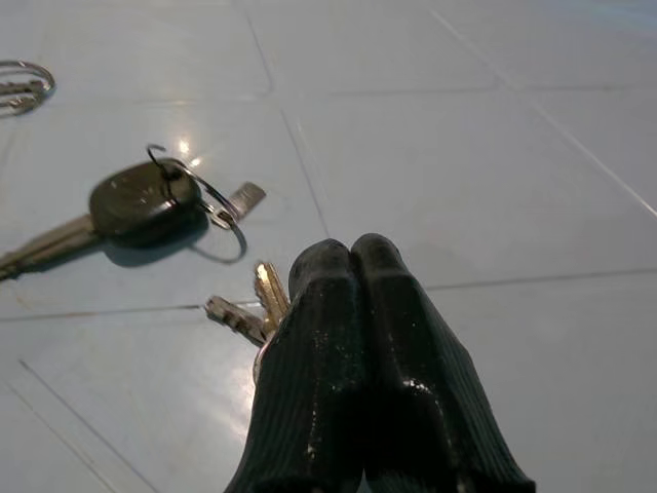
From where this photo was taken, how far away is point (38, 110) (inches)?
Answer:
6.6 in
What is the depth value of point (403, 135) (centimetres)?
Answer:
17.4 cm
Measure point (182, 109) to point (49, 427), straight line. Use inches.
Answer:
4.8 in
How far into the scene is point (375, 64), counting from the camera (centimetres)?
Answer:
21.6 cm
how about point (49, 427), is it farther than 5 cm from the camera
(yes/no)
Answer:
yes
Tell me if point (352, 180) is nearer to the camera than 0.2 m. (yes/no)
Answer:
yes
